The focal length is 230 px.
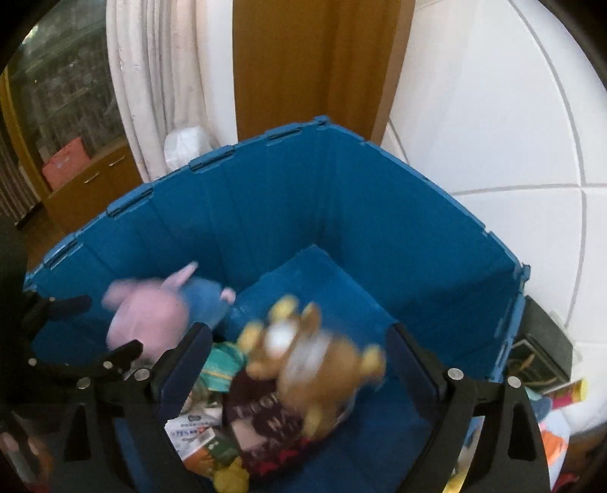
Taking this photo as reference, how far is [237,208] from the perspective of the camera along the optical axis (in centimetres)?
34.3

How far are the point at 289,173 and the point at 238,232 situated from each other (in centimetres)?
12.8

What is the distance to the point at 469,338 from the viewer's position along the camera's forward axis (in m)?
0.264

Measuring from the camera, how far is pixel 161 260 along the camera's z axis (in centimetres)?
30.0

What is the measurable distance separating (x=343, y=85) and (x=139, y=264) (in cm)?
46.4

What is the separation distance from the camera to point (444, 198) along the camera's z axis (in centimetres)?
27.1

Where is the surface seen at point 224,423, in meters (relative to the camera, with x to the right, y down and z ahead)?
(-0.104, 0.231, 0.257)

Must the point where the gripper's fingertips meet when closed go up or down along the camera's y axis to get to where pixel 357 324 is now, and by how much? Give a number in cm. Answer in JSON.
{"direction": "down", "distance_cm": 10.2}

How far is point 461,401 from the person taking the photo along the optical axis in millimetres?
55

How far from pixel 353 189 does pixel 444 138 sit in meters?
0.247

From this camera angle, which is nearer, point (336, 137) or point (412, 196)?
point (412, 196)

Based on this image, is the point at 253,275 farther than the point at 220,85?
No

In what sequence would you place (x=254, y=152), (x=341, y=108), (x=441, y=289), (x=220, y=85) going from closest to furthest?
(x=254, y=152) → (x=441, y=289) → (x=341, y=108) → (x=220, y=85)

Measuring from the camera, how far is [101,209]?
0.961m

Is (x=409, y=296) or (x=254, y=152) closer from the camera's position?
(x=254, y=152)

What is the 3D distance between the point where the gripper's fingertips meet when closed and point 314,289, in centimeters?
38.2

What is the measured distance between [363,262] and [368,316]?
0.119 meters

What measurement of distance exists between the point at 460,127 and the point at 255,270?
52.8cm

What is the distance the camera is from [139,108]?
26.04 inches

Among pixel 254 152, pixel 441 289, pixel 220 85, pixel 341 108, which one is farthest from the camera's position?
pixel 220 85

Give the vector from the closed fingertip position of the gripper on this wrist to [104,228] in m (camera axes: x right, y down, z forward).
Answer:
(-0.234, -0.073, 0.079)

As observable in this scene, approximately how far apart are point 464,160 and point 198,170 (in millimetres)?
494

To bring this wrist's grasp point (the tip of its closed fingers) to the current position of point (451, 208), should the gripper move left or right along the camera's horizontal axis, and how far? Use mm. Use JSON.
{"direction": "right", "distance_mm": 210}

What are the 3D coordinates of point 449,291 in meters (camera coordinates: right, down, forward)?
(0.250, 0.054, 0.329)

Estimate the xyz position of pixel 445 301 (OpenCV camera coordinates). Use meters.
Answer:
(0.251, 0.073, 0.341)

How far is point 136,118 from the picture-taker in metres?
0.693

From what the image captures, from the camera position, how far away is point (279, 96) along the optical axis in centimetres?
44.1
